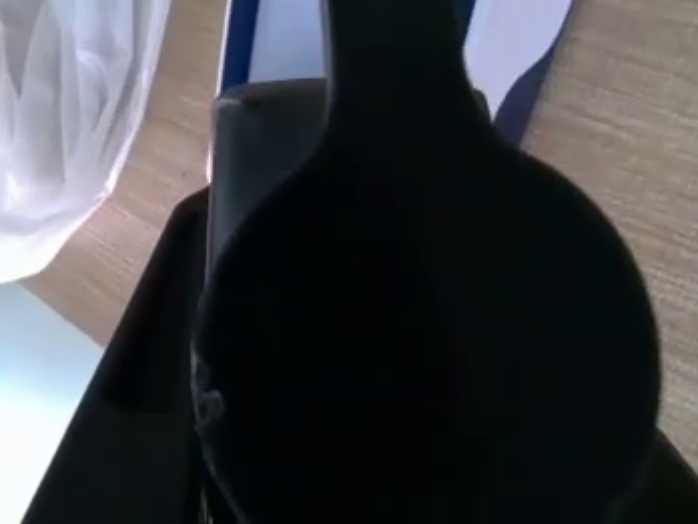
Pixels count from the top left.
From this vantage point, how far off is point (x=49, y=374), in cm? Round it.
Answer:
162 cm.
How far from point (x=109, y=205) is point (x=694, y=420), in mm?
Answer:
278 mm.
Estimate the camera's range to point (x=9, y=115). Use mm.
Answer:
373 mm.
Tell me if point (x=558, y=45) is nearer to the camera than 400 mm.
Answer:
Yep.
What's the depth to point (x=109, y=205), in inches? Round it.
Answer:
14 in.
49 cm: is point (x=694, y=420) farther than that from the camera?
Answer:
Nope.
